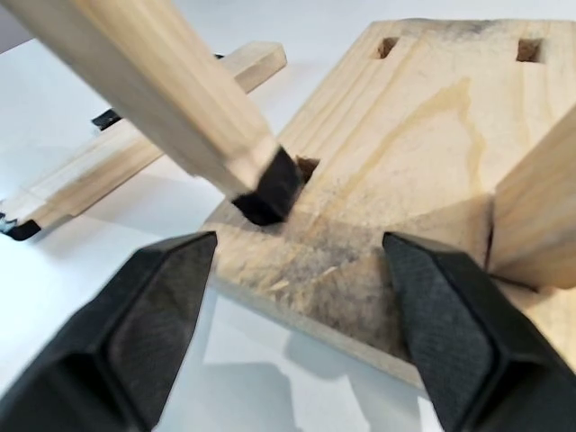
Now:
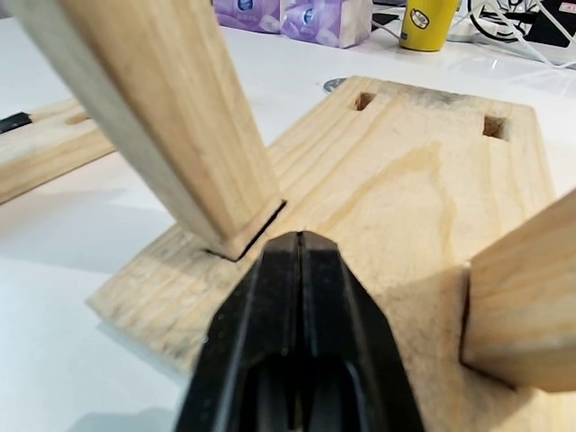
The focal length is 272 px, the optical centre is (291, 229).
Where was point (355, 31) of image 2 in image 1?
out of view
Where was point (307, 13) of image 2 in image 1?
out of view
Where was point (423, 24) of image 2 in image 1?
out of view
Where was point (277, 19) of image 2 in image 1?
out of view
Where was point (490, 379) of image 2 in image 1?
on the gripper
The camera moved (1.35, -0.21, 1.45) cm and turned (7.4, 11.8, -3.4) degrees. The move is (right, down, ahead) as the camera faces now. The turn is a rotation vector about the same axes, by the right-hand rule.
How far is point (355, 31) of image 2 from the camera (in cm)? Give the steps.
Same point in image 1: out of view, so can't triangulate
Depth ≈ 42.5 cm
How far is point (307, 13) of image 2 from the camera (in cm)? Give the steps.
Same point in image 1: out of view, so can't triangulate
Depth ≈ 40.6 cm
